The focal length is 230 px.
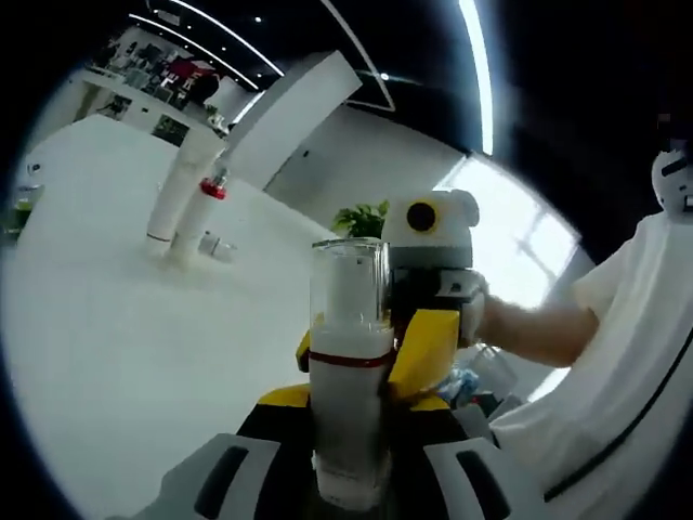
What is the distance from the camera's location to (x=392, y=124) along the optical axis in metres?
2.691

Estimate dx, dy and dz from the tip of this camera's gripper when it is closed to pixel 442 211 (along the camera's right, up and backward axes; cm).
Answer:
(7.1, 10.5, -3.9)

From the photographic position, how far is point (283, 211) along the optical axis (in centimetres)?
109.1

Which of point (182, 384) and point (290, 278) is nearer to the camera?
point (182, 384)

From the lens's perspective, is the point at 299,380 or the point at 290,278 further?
the point at 290,278

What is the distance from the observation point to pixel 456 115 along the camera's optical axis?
80.85 inches

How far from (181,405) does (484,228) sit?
2.581 m

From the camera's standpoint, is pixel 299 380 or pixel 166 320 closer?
pixel 166 320

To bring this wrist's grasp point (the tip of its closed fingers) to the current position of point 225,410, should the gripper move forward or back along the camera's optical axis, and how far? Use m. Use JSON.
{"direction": "forward", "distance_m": 0.051}

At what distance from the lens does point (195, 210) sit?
0.783 feet

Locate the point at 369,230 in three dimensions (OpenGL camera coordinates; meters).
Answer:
(0.070, 0.245, -1.055)

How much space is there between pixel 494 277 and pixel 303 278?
2.081 meters

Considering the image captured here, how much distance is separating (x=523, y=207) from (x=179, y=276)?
2833mm

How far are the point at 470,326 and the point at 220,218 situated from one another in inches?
23.40

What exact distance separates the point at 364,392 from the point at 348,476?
4.6 cm

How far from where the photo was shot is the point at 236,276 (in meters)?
0.377

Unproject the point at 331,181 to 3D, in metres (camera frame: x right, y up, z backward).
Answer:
(-0.312, 1.368, -2.882)

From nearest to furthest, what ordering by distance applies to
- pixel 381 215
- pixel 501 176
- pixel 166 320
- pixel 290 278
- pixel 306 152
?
1. pixel 166 320
2. pixel 290 278
3. pixel 381 215
4. pixel 501 176
5. pixel 306 152

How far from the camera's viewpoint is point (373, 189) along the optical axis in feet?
8.709

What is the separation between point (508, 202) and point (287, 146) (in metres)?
2.675

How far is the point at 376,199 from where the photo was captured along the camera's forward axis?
8.583ft

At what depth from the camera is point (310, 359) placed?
0.080 metres

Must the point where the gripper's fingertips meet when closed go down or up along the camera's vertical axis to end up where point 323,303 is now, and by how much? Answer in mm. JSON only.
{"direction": "up", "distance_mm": 43}

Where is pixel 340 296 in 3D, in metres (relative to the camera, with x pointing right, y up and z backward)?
(-0.005, -0.005, -0.076)

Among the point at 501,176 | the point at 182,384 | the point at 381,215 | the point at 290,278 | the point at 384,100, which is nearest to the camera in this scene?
the point at 182,384

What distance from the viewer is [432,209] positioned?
165 mm

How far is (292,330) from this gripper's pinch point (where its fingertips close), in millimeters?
280
